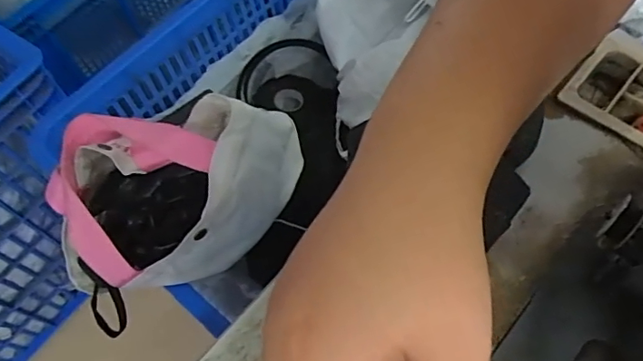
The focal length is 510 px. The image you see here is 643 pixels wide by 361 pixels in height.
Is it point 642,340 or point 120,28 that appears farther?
point 120,28

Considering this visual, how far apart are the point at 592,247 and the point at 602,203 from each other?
3.1 centimetres

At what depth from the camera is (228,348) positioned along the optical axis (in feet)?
0.928

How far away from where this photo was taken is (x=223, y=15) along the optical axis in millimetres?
645

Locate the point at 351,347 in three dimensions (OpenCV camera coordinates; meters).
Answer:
(0.009, 0.052, 0.161)

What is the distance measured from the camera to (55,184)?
1.355ft

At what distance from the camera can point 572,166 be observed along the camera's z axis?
318 mm

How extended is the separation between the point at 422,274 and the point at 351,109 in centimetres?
43.6

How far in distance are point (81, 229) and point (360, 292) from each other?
0.294m

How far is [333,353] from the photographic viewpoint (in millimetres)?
160

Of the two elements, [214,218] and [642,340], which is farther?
[214,218]

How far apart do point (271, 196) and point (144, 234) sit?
0.120 metres

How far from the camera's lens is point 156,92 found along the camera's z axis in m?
0.625

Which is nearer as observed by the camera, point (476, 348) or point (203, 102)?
point (476, 348)

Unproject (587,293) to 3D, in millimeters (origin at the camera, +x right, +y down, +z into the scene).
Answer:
(144, 61, 279)

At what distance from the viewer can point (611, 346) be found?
0.268m

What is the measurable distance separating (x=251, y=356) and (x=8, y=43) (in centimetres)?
66.3

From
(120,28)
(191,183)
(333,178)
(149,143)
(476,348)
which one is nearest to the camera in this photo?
(476,348)

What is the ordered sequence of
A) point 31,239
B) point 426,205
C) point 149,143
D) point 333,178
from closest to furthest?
point 426,205 < point 149,143 < point 333,178 < point 31,239

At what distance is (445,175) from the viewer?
189mm

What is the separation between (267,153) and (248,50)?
263mm

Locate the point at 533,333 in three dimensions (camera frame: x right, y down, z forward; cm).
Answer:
(11.3, 8.1, 27.3)

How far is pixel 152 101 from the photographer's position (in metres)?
0.629
